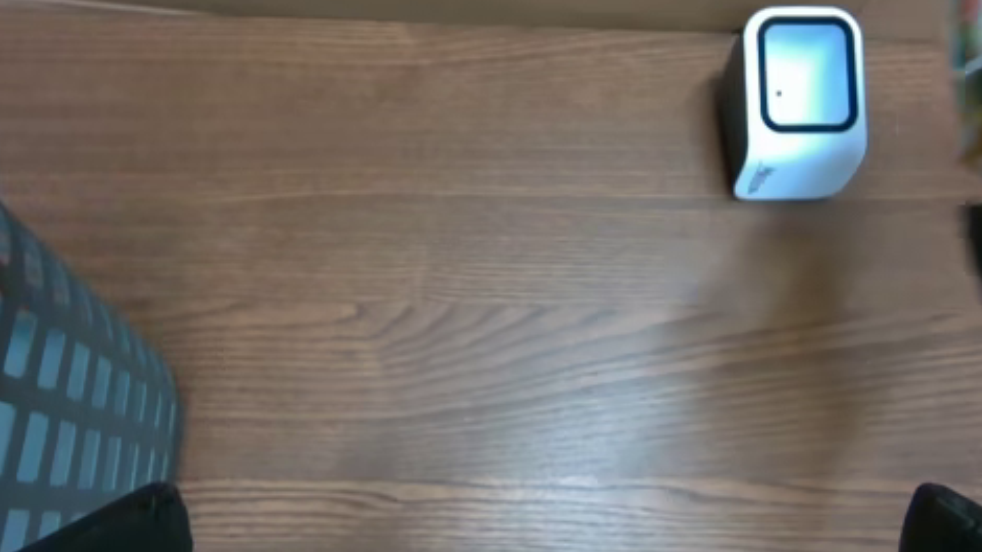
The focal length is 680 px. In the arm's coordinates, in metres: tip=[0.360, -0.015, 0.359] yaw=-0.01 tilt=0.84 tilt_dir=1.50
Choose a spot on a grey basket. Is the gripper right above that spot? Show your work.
Grey basket: at (21, 415)
Where the gripper would land: (488, 546)
Offset right in the picture ≈ -0.185 m
Offset up in the picture ≈ 0.042 m
Picture right, in the arm's axes = (cos(yaw), sin(yaw)) = (cos(-0.01), sin(-0.01)) = (1.000, -0.010)
Picture up, in the arm's axes = (-sin(yaw), cos(yaw)) = (0.010, 1.000)
Move = offset right × picture right + offset up × picture up = -0.185 × (1.000, -0.010) + 0.042 × (0.010, 1.000) = (-0.185, 0.044) m
Target = tip + move = (0.360, -0.015) + (-0.185, 0.044) = (0.175, 0.029) m
Length of the move = √((-0.185)² + 0.044²) = 0.190 m
Lined up (within 0.02 m)? 0.190 ≥ 0.02, so no
